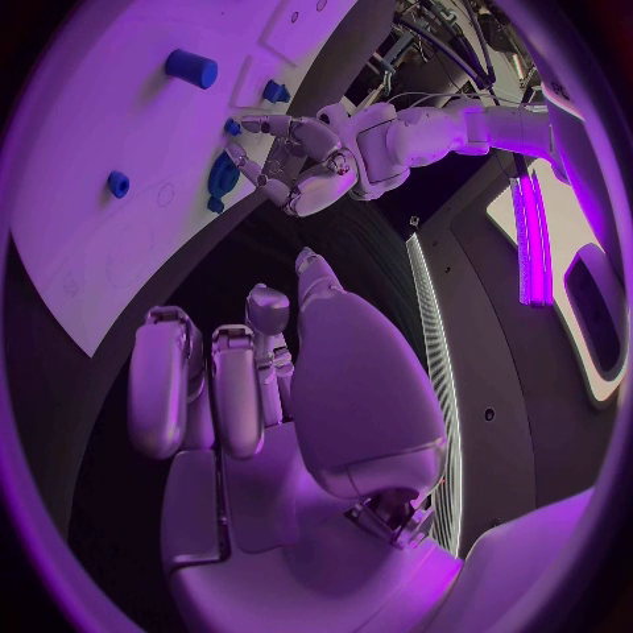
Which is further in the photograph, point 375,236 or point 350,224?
point 375,236

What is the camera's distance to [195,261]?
1.027ft

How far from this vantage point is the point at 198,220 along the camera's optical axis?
0.754 feet

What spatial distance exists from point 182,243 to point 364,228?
1.909m

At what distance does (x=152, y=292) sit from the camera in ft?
0.677

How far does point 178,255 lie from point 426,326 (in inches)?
100.03

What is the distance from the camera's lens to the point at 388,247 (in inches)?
85.72

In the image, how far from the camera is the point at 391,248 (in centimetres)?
222.8

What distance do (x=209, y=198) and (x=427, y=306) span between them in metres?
2.676

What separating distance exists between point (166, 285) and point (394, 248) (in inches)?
106.18

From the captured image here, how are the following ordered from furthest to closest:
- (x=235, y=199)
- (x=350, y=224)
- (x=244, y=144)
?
(x=350, y=224), (x=235, y=199), (x=244, y=144)

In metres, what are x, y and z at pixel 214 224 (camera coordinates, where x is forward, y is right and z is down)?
(0.307, -0.195, -0.145)

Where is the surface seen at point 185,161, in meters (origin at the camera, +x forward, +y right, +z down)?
(0.135, -0.136, -0.132)

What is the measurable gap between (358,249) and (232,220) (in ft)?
4.337

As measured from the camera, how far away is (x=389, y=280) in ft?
5.878

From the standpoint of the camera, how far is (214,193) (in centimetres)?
20.9

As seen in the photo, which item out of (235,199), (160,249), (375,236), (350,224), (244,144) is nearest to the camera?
(160,249)

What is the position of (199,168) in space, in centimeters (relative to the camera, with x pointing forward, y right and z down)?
(16.4, -13.7, -14.4)

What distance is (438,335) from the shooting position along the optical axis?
6.356ft

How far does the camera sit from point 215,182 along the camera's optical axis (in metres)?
0.198

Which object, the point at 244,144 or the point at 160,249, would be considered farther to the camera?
the point at 244,144

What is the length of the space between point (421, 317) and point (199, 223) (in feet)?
8.316
